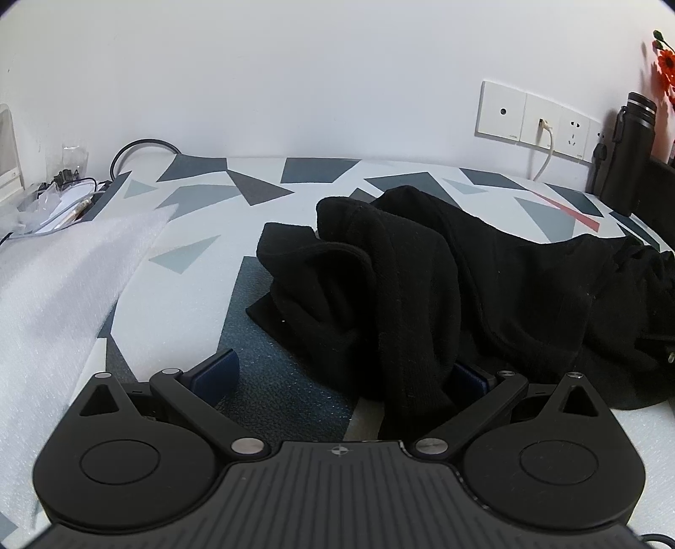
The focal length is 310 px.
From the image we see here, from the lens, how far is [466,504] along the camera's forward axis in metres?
0.042

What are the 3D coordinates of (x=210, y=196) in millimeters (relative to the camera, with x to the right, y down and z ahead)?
(-128, -83, 291)

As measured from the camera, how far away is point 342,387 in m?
0.127

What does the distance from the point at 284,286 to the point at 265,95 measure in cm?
33.5

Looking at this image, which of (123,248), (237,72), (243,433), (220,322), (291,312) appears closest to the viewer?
(243,433)

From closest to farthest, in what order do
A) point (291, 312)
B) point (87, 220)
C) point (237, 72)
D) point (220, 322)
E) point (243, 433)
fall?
1. point (243, 433)
2. point (291, 312)
3. point (220, 322)
4. point (87, 220)
5. point (237, 72)

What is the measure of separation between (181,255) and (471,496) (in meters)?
0.223

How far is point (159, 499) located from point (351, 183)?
325 millimetres

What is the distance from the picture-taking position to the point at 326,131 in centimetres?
39.1

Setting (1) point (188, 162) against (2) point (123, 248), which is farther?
(1) point (188, 162)

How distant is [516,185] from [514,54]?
205mm

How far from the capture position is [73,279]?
0.183 m

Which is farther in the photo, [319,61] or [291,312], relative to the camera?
[319,61]

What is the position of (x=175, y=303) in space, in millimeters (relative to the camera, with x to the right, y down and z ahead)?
(-97, 14, 169)

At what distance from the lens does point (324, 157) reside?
0.412 meters

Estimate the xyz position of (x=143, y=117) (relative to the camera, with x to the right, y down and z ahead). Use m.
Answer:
(-0.289, -0.239, 0.353)

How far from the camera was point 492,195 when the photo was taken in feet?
1.127

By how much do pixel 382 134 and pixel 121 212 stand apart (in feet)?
1.119

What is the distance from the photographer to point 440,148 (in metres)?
0.408

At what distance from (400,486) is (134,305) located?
0.181 metres

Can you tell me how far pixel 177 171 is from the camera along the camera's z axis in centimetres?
35.9

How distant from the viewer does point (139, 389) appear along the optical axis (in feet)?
0.266

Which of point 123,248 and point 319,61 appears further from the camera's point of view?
point 319,61
